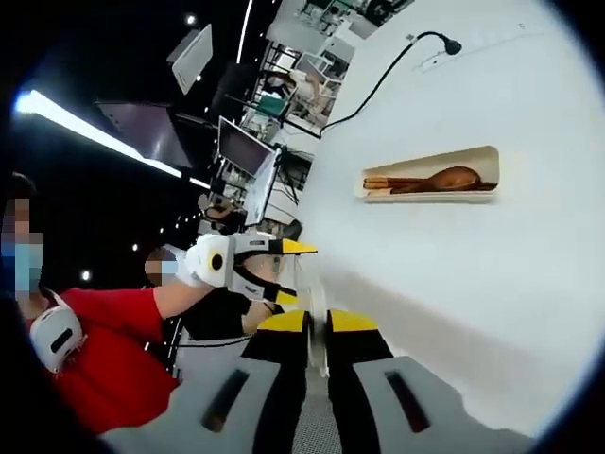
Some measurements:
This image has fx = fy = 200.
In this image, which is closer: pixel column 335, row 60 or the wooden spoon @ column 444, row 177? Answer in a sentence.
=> Of the two, pixel column 335, row 60 and the wooden spoon @ column 444, row 177, the one nearest the camera is the wooden spoon @ column 444, row 177.
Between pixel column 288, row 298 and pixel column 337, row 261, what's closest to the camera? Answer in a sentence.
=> Between pixel column 337, row 261 and pixel column 288, row 298, the nearer to the camera turns out to be pixel column 288, row 298.
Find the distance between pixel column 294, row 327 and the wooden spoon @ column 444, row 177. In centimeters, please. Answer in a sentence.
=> The distance from pixel column 294, row 327 to the wooden spoon @ column 444, row 177 is 21.1 centimeters.
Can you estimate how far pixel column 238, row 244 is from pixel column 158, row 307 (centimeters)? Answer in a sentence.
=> The real-world distance between pixel column 158, row 307 and pixel column 238, row 244 is approximately 34.7 centimeters.
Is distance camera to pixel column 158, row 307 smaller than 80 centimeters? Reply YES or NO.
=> YES
